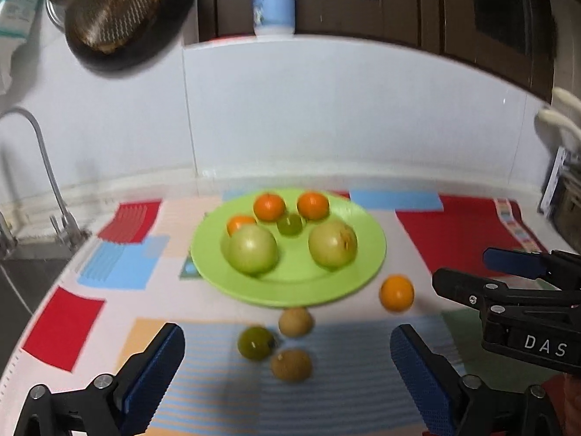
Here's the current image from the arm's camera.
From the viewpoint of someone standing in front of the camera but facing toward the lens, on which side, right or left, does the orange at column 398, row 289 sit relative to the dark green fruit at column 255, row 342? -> left
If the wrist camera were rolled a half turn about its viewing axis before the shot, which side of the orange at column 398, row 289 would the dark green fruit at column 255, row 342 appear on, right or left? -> right
